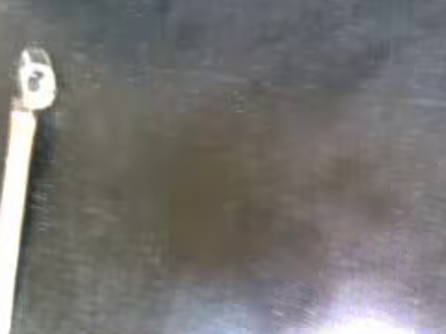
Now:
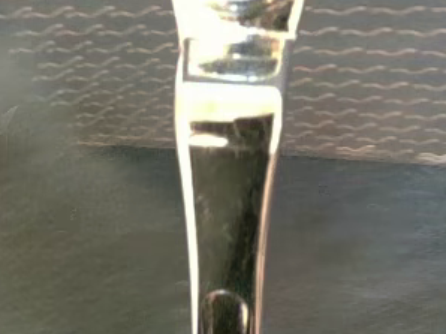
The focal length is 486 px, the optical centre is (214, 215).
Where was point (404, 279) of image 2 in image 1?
[251, 44]
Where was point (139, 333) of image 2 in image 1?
out of view
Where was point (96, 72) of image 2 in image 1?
out of view
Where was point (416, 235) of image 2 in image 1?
out of view
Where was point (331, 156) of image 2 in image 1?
out of view
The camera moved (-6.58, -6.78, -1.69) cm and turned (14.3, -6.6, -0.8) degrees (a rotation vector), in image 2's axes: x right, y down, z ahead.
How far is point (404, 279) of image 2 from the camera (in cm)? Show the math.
Same point in image 1: (251, 44)
Lens distortion: small
Corrected for the turn = (251, 44) rotated by (-14.3, 6.6, 0.8) degrees = (306, 171)
Shift in y = 171 − 279 = -108 px
Pixels from centre = 171 − 215 = -44 px
Depth = (focal length × move down − pixels from centre × move ahead) ÷ shift = (486 × (-6.78) − (-44) × (-1.69)) ÷ (-108) = (-3295.08 − 74.36) ÷ (-108) = -3369.44 ÷ (-108) = 31.2 cm
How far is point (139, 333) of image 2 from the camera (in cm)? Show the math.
Same point in image 1: out of view, so can't triangulate
Depth ≈ 33.6 cm
